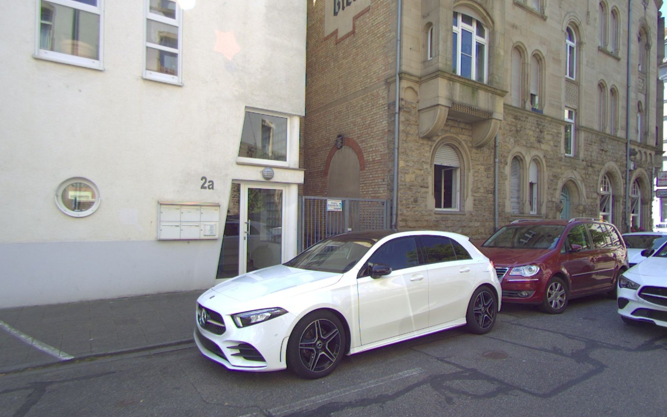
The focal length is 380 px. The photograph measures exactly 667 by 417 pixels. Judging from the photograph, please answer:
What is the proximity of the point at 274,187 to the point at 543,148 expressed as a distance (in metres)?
11.3

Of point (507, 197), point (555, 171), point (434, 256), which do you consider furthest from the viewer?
point (555, 171)

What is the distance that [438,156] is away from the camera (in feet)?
39.5

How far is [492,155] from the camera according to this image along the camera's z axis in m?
13.2

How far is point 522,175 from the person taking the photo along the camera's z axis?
566 inches

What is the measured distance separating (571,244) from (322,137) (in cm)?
904

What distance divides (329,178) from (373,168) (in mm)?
2427

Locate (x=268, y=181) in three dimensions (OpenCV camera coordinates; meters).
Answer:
(-1.50, -0.60, 8.67)

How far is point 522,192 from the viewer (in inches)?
565

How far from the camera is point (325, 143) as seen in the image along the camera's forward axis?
1378 cm

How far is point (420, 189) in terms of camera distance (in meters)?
11.3

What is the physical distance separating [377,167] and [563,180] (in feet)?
32.7

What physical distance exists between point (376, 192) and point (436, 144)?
92.9 inches

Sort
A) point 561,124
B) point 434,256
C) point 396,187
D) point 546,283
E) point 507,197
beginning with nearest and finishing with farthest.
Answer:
point 434,256 → point 546,283 → point 396,187 → point 507,197 → point 561,124

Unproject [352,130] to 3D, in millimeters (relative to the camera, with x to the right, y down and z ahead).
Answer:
(609, -2466, 12520)

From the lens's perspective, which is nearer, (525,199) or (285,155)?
(285,155)

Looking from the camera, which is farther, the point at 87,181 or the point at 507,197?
the point at 507,197

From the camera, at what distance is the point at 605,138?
18.1 m

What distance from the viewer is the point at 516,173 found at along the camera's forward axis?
14.4 meters

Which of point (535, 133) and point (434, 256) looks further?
point (535, 133)

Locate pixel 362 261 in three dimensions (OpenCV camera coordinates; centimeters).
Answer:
(32, 57, 425)

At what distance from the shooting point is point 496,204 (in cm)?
1340

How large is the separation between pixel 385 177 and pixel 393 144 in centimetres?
97
